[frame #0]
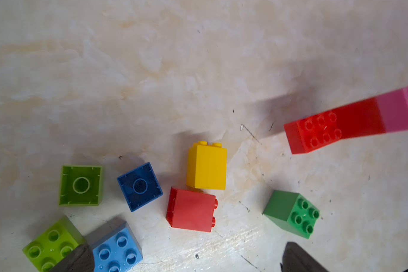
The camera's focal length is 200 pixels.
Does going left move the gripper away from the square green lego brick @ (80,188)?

no

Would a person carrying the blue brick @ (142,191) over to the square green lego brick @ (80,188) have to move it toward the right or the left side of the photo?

left

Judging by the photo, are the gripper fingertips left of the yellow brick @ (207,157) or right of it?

left

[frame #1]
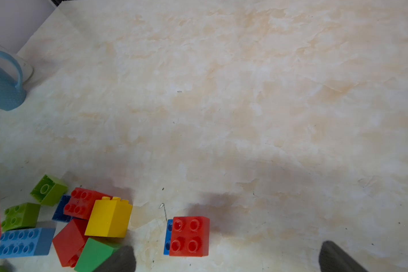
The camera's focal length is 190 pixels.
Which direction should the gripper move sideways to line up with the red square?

left

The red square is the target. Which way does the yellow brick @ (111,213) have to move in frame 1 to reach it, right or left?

right

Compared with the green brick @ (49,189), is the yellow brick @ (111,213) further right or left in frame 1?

right

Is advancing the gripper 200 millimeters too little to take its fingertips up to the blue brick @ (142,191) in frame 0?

no

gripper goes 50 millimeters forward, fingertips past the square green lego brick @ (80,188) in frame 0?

no

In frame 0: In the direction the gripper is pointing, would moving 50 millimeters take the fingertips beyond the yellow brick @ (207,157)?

no

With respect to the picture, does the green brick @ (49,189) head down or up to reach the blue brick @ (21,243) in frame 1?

down

